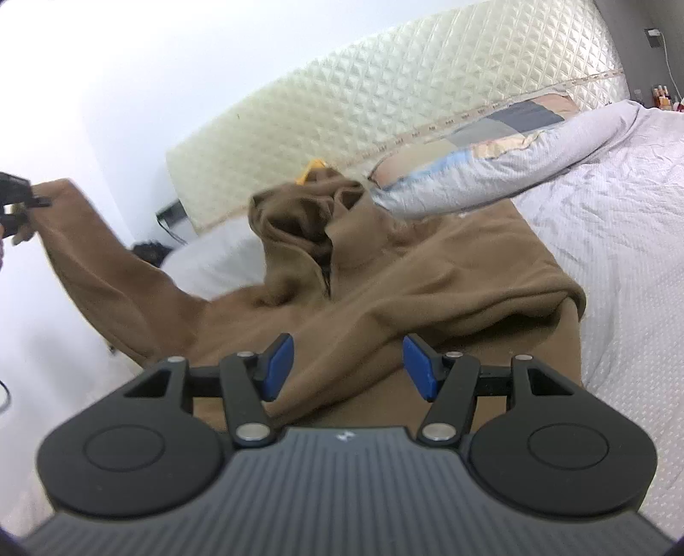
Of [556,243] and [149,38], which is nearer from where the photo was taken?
[556,243]

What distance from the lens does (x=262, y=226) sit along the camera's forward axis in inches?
20.18

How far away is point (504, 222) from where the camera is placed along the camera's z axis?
0.338m

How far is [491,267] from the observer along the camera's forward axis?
0.983ft

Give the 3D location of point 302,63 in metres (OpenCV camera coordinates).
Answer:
(-0.157, -0.702, 0.892)

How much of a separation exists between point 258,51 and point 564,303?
113.8cm

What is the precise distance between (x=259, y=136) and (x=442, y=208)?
0.671m

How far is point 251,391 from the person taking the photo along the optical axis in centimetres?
7.4

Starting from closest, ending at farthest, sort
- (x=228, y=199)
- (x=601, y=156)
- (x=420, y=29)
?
(x=601, y=156) < (x=420, y=29) < (x=228, y=199)

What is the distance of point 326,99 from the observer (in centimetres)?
83.7

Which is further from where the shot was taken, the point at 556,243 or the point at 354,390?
the point at 556,243

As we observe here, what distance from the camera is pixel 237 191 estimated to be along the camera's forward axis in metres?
1.020

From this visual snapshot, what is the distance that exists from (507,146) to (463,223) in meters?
0.294

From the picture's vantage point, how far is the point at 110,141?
103.0cm

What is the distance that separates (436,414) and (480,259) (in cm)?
27.6

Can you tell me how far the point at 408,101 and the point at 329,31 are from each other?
1.284 feet

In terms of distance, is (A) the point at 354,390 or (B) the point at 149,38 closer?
(A) the point at 354,390

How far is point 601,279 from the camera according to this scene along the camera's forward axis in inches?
9.89

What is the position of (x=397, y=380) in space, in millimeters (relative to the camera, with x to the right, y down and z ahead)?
(39, 86, 248)

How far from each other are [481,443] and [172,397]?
0.235 feet

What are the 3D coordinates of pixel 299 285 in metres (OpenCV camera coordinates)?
(-0.078, 0.018, 0.497)

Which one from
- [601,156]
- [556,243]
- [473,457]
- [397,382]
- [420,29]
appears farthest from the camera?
[420,29]

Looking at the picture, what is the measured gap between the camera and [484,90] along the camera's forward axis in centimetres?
75.6
